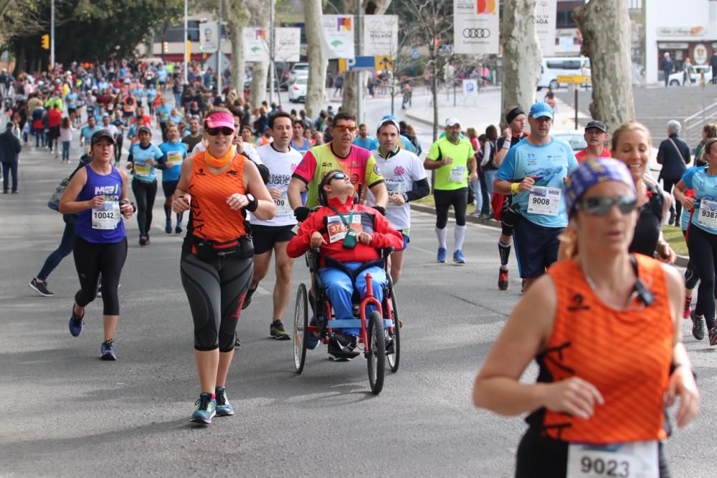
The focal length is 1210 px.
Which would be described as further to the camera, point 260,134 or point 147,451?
point 260,134

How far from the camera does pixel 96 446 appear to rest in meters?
7.20

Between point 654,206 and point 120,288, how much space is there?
831 centimetres

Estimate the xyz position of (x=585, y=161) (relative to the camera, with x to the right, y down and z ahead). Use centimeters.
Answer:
(65, -22, 349)

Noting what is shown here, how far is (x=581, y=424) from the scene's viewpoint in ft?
11.0

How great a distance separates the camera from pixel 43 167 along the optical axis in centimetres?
3925

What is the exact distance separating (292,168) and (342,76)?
213 feet

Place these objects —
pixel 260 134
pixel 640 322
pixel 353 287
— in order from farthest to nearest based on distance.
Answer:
pixel 260 134, pixel 353 287, pixel 640 322

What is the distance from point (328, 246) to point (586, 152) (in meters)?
2.24

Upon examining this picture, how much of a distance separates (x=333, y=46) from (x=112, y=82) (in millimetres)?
42131

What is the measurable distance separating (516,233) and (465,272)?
522 centimetres

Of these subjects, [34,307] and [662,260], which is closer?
[662,260]

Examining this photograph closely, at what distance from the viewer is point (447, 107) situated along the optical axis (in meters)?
64.6

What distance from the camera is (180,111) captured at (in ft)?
212

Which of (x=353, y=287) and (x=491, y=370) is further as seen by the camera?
(x=353, y=287)

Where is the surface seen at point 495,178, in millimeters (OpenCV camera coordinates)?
(1164, -517, 10297)

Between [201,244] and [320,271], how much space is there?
1.62 metres

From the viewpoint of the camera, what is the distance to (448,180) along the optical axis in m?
16.2

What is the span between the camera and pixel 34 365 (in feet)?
32.0

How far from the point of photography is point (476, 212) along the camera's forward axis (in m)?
23.7

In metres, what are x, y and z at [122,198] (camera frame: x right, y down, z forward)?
(-1.97, -0.33, 10.12)

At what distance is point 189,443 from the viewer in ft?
23.6

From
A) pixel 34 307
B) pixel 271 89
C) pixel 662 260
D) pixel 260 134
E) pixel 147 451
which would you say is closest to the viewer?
pixel 662 260
